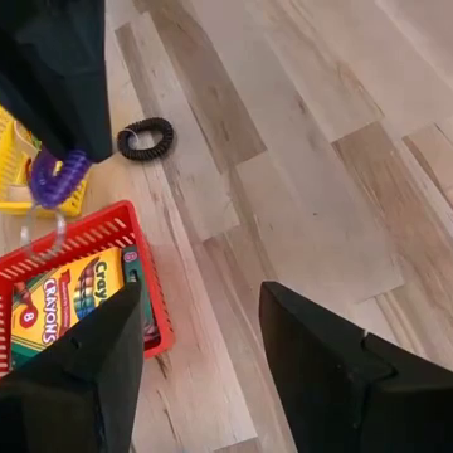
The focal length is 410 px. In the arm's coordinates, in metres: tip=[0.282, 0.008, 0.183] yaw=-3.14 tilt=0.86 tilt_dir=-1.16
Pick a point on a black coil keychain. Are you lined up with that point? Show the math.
Black coil keychain: at (145, 137)
Spot straight below the gripper: (310, 364)
Error right in the picture ≈ -0.123 m
Error up in the picture ≈ 0.209 m
Picture right, in the arm's axes = (cos(yaw), sin(yaw)) = (cos(-3.14), sin(-3.14)) = (-1.000, -0.002)
Picture up, in the arm's axes = (-sin(yaw), cos(yaw)) = (0.002, -1.000)
Move = error right × picture right + error up × picture up = -0.123 × (-1.000, -0.002) + 0.209 × (0.002, -1.000) = (0.123, -0.209) m
Goal = tip + move = (0.282, 0.008) + (0.123, -0.209) = (0.405, -0.201) m
Length of the move = √(0.123² + (-0.209)²) = 0.243 m
Lined up (within 0.02 m)? 0.243 ≥ 0.02, so no
